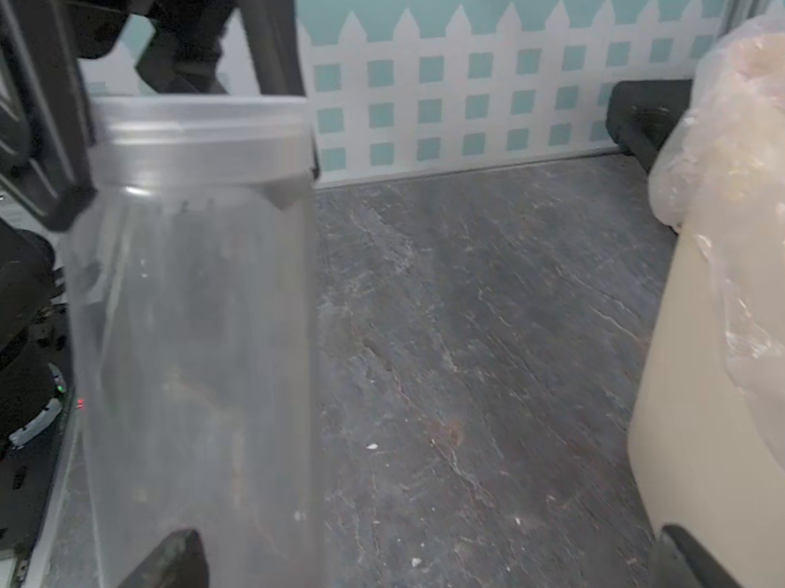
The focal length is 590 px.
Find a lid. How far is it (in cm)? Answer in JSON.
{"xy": [170, 139], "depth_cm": 11.5}
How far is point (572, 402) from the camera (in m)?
0.449
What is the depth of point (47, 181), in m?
0.111
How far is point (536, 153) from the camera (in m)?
0.797
